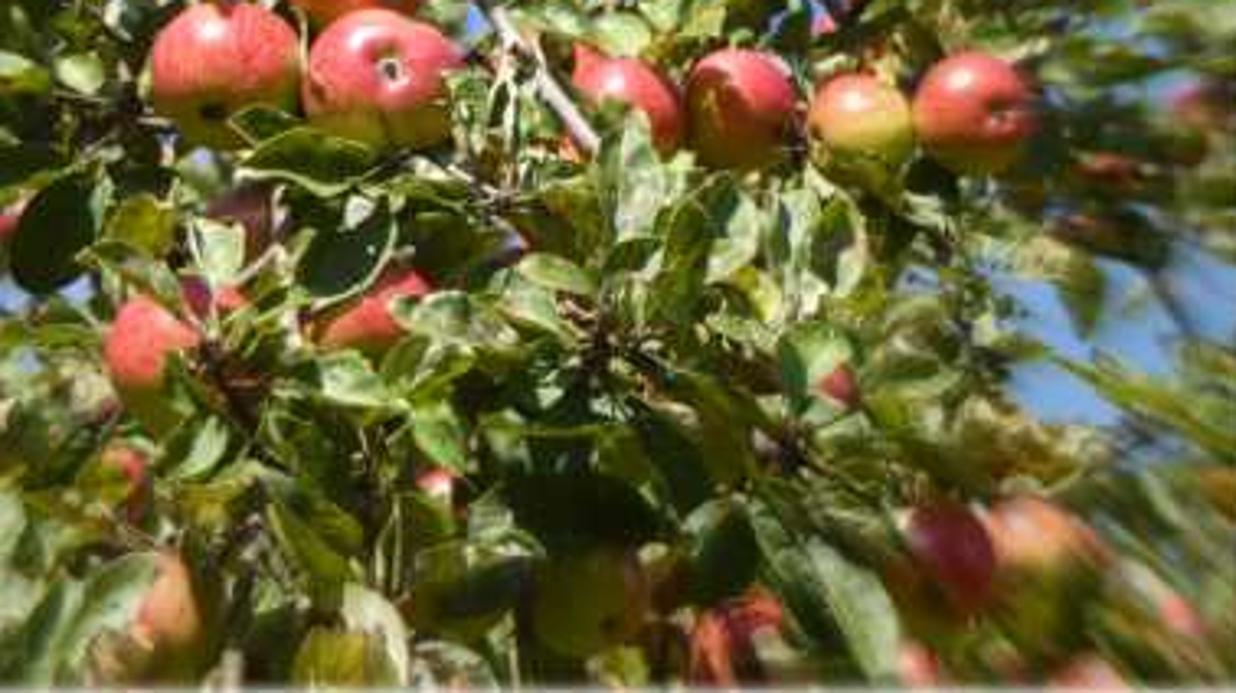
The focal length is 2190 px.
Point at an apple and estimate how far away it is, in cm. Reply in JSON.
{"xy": [380, 80], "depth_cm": 103.6}
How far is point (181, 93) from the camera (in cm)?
104.8
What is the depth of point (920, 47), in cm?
126.6
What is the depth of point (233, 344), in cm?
98.1
